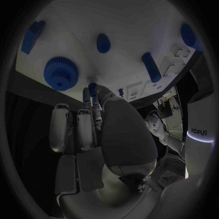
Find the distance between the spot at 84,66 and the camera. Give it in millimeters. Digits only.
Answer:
91
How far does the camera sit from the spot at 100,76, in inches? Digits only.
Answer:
4.8
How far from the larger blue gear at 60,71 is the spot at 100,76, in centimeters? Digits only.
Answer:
7.9
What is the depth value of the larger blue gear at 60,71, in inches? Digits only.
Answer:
2.6
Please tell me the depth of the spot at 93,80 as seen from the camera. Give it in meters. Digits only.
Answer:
0.129
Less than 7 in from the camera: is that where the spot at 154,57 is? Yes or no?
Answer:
yes
